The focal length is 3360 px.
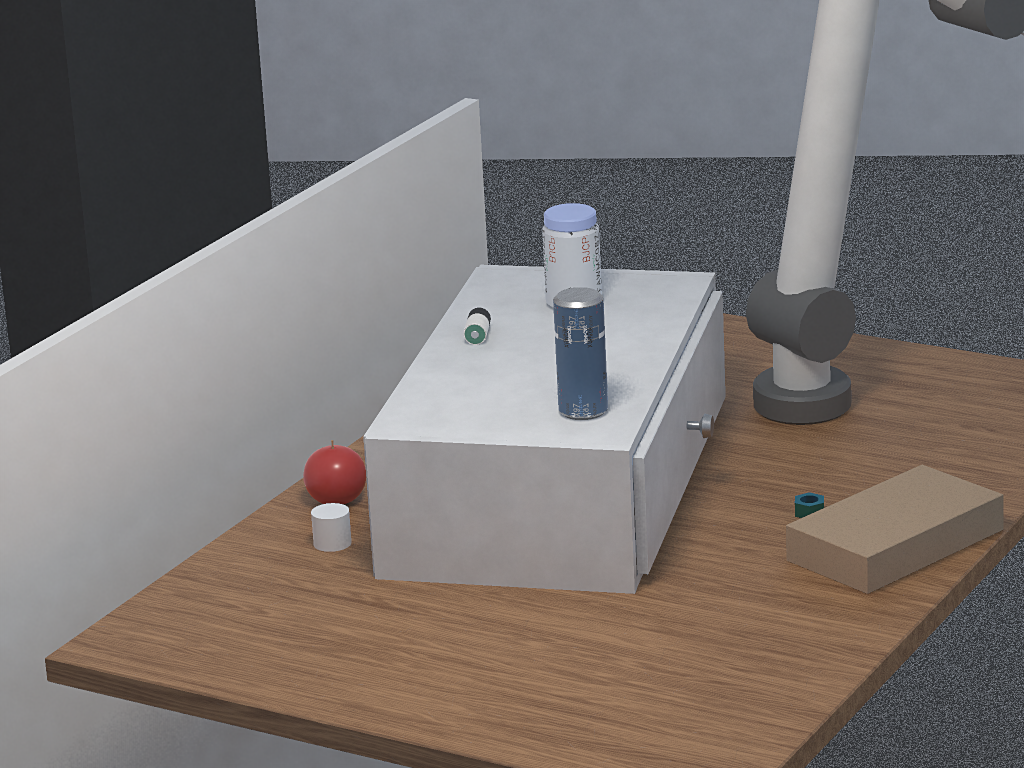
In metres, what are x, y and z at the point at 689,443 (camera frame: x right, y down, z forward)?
(0.199, 0.067, 3.768)

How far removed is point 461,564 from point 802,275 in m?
0.59

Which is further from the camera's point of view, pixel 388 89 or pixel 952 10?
pixel 388 89

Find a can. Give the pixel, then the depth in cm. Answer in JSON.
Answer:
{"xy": [580, 353], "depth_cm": 353.6}

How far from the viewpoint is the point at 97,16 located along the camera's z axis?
466.5cm

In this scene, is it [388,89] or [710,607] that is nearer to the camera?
[710,607]

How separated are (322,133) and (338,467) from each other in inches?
125.53

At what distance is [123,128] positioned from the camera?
4758mm

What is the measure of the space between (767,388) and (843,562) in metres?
0.46

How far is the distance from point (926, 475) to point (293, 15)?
334.2 centimetres

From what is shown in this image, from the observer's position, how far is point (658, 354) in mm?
3730

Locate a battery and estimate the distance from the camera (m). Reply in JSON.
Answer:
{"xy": [477, 326], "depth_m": 3.774}

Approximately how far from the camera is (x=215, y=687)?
3.40 meters

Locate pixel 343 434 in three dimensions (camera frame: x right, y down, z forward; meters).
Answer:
(-0.210, 0.063, 4.196)

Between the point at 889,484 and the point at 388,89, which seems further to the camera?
the point at 388,89

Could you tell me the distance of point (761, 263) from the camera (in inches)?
245.27

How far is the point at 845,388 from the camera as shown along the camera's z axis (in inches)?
155.61

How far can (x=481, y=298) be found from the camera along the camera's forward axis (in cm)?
391.7

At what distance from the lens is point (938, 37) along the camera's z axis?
665.1 centimetres
